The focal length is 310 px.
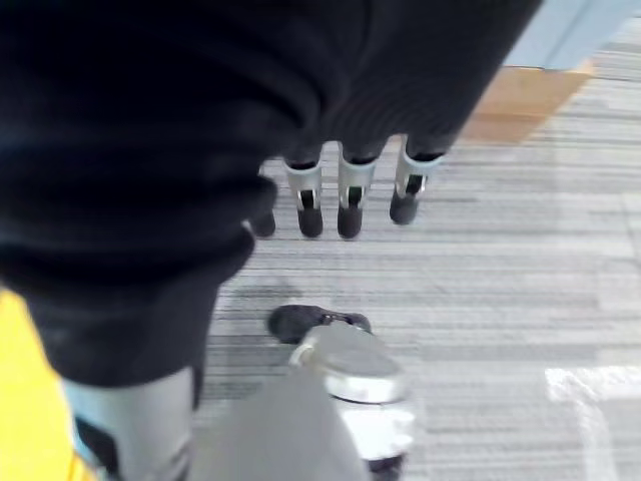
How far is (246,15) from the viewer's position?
5.0cm

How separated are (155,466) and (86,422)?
0.020 m

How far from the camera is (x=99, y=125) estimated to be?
4.8cm

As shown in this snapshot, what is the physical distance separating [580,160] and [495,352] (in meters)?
0.442

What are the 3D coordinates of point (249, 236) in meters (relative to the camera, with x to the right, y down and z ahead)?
(-0.013, -0.004, 0.075)

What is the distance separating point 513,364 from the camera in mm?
586

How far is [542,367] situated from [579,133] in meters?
0.496

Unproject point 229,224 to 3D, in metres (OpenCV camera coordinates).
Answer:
(-0.016, -0.006, 0.066)

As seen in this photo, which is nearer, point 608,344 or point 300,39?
point 300,39

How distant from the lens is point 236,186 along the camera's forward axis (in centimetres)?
6.5

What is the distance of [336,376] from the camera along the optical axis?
9.66 inches

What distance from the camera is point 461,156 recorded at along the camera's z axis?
660 mm

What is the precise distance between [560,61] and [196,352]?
25.34 inches

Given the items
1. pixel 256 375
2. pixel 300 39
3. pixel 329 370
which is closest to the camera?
pixel 300 39

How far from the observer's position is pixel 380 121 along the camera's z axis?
9.2 centimetres

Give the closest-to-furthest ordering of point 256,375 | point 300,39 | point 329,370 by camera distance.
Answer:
point 300,39 < point 329,370 < point 256,375

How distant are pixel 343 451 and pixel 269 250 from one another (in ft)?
1.583

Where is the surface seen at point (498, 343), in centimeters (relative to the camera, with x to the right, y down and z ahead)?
(36.0, 16.3, 58.9)

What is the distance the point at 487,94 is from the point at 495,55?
0.614 metres

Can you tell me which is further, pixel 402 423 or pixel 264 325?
pixel 264 325

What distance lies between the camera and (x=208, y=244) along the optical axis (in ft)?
0.212

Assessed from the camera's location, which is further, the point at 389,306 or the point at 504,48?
the point at 389,306

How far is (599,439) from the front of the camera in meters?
0.553
